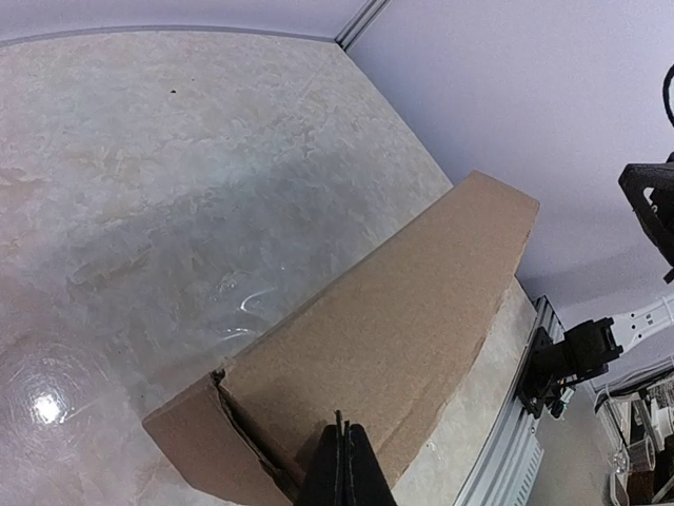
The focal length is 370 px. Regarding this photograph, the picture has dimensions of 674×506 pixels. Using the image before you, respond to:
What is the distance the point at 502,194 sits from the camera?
25.8 cm

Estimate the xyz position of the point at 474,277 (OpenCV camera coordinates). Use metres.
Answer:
(0.065, 0.011, 0.170)

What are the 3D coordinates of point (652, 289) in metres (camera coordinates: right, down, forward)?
(0.619, 0.070, 0.548)

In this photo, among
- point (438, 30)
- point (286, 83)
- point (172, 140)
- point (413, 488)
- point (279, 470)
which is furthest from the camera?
point (438, 30)

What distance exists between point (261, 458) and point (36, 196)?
28.7 centimetres

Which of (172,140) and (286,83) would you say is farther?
(286,83)

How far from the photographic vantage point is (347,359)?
0.388 feet

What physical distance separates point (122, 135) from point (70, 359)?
0.221 m

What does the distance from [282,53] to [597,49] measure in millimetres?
566

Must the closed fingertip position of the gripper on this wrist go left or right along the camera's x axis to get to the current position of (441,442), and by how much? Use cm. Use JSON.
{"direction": "right", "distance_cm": 11.3}

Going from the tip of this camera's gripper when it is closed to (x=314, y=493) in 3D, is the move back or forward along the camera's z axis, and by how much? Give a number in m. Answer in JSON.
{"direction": "back", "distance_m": 0.032}

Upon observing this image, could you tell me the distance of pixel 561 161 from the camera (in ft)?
1.977

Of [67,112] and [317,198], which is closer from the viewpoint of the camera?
[67,112]

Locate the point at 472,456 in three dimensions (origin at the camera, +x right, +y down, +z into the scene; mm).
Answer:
(160, 243, 380)

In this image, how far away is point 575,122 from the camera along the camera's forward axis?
56.0 centimetres

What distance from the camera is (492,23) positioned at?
1.923 feet

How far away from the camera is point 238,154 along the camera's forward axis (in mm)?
396

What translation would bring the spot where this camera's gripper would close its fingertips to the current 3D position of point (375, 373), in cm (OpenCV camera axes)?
(1.1, -1.2, 2.3)

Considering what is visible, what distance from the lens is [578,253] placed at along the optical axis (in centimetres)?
63.4

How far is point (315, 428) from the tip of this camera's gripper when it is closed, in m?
0.009

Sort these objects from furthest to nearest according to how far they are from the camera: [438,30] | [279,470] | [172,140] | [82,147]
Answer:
[438,30]
[172,140]
[82,147]
[279,470]

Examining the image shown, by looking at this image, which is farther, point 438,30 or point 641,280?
point 438,30

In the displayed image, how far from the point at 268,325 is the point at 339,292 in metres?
0.196

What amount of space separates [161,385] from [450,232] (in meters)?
0.222

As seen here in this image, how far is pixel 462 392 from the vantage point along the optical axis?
0.422 meters

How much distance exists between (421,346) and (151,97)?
0.390 metres

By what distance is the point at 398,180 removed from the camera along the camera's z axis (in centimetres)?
56.7
